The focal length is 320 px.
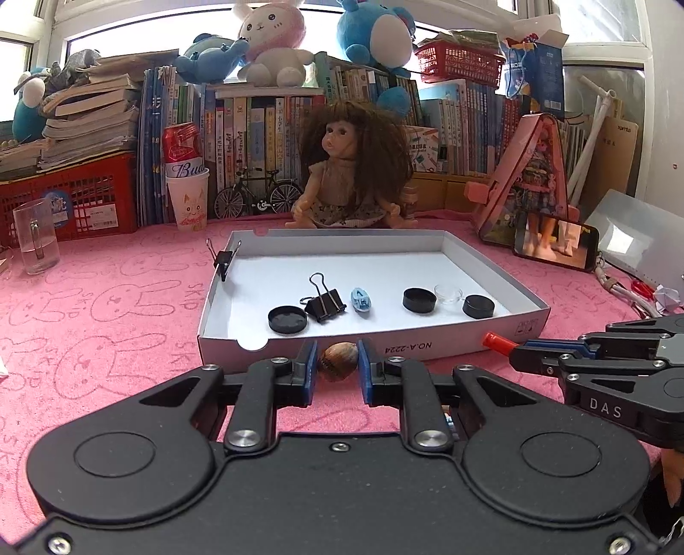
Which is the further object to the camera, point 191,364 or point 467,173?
point 467,173

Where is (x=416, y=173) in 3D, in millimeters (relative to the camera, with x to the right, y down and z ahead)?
(156, -198, 622)

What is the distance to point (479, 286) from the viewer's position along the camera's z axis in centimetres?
36.2

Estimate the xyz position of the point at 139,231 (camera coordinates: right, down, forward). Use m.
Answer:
(-0.368, -0.070, 0.500)

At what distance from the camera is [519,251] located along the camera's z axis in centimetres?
47.0

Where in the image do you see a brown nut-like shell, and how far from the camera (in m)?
(338, 361), 0.131 m

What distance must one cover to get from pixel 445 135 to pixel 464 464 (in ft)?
2.271

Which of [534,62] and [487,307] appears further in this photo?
[534,62]

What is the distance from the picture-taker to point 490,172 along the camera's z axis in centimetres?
71.7

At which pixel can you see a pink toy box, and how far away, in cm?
[528,179], 46.7 cm

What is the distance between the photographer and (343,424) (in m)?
0.180

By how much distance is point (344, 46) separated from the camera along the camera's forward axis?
550mm

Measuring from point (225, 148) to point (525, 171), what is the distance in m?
0.542

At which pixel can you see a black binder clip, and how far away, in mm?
[325, 302], 285 mm

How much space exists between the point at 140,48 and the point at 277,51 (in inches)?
14.95

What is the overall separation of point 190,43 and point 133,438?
0.831m

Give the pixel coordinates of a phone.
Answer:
[556, 246]

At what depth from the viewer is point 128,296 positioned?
29.0 centimetres

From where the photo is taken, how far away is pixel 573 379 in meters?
0.125

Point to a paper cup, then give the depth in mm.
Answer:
(187, 196), 466 mm

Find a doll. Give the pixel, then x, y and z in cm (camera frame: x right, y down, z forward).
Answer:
[350, 167], at (1.7, -16.9, 50.9)

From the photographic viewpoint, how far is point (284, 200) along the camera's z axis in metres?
0.585

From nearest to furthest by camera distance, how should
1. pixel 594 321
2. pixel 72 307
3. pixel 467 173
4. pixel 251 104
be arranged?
1. pixel 72 307
2. pixel 594 321
3. pixel 251 104
4. pixel 467 173
